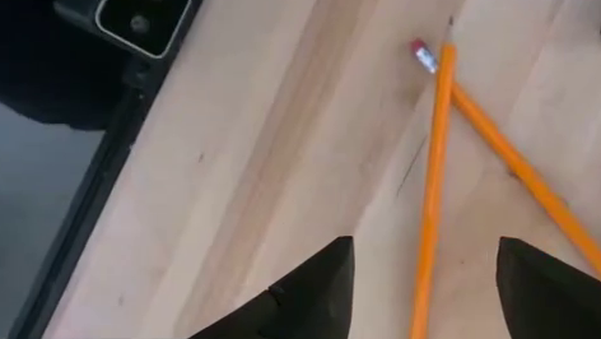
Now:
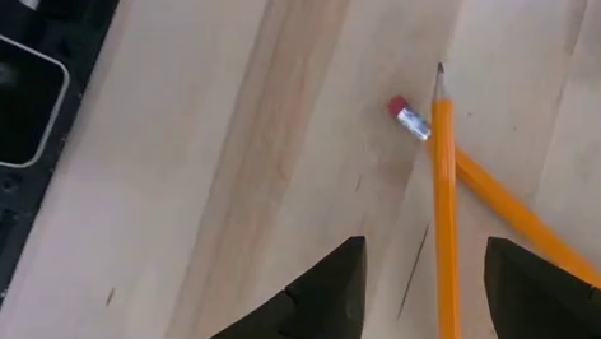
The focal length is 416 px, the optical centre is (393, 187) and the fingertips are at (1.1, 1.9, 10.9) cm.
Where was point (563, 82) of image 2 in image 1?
[541, 44]
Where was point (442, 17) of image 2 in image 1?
out of view
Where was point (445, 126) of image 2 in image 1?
[448, 64]
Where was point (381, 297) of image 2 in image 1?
[386, 182]
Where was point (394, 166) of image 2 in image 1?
[408, 91]
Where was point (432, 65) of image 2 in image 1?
[446, 18]
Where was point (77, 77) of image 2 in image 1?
out of view
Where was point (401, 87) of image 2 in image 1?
[422, 32]
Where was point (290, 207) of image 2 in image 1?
[331, 114]
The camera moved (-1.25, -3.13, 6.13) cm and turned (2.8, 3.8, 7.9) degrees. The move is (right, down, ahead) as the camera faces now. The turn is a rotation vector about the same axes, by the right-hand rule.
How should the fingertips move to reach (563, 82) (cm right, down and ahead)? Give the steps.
Same point in image 1: (541, 44)
Lens distortion: small
Corrected for the turn = (541, 44) rotated by (-2.8, -3.8, -7.9) degrees = (490, 52)
Parallax in x = 490 − 563 = -73 px
Pixels from centre = 490 − 393 = 97 px
Depth = (focal length × move right − pixels from centre × move ahead) / parallax = (416 × (-1.25) − 97 × 6.13) / (-73) = (-520 − 594.61) / (-73) = -1114.61 / (-73) = 15.3 cm
Right of the camera = (x − centre x) × depth / focal length = (563 − 393) × 15.3 / 416 = 6.3 cm
Down from the camera = (y − centre y) × depth / focal length = (82 − 187) × 15.3 / 416 = -3.9 cm
From the fingertips = (right, down, depth) − fingertips = (6.3, -3.9, 15.3) − (1.1, 1.9, 10.9) = (5.2, -5.8, 4.4) cm
Between the fingers? no
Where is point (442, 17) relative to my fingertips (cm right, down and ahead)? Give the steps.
Same point in image 1: out of view, so can't triangulate
Depth ≈ 16.0 cm
Right of the camera = (x − centre x) × depth / focal length = (442 − 393) × 16.0 / 416 = 1.9 cm
Down from the camera = (y − centre y) × depth / focal length = (17 − 187) × 16.0 / 416 = -6.5 cm
From the fingertips = (right, down, depth) − fingertips = (1.9, -6.5, 16.0) − (1.1, 1.9, 10.9) = (0.8, -8.4, 5.1) cm
Between the fingers? no
